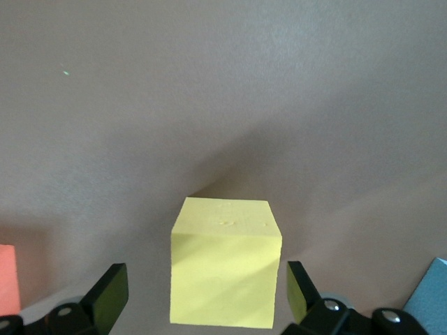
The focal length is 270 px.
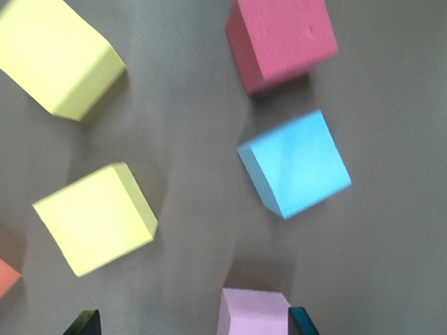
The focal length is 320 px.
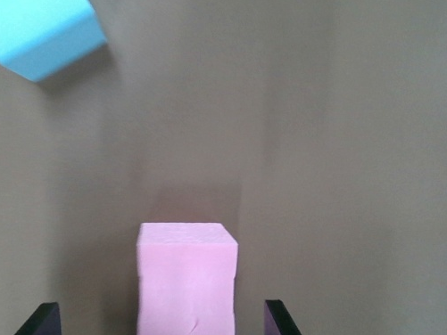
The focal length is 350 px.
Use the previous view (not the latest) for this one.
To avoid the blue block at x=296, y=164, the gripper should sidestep left.
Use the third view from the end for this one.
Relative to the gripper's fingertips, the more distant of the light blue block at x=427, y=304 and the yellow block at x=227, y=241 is the light blue block.
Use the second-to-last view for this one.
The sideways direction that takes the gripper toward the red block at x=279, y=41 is right.
